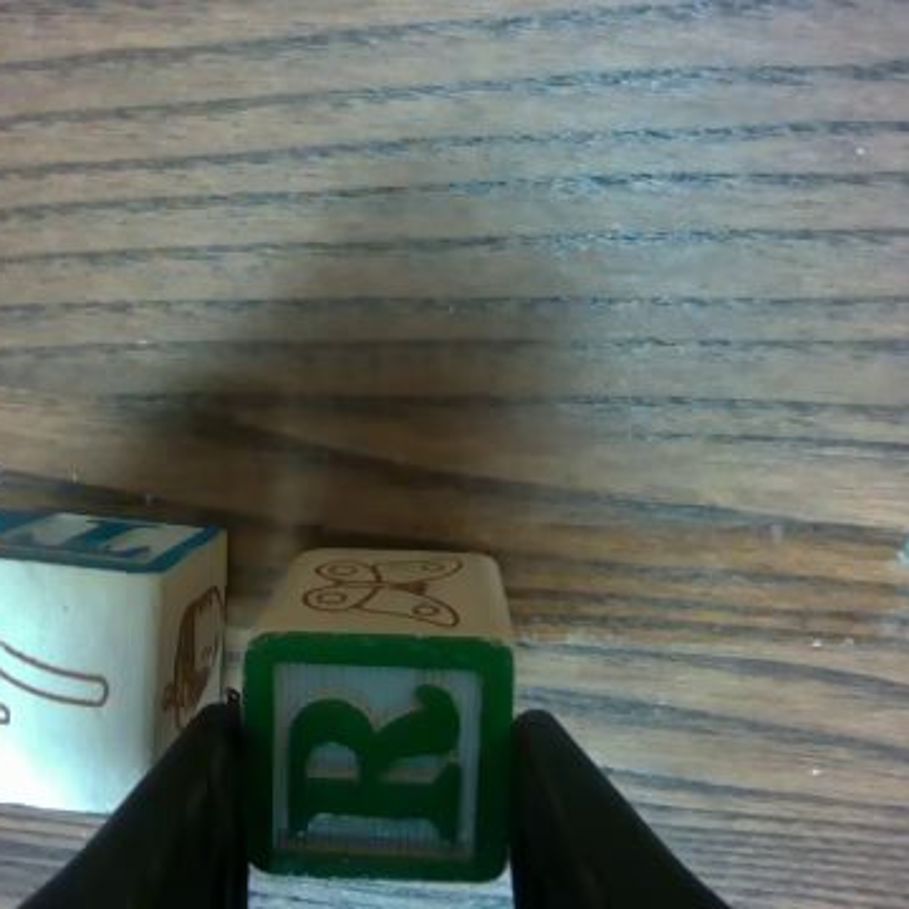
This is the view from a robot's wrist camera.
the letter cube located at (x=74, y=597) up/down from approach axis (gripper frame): 0.6 inches up
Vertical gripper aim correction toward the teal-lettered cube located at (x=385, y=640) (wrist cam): up
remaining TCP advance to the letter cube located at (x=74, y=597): 0.3 inches
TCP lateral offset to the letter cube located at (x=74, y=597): 1.5 inches to the left
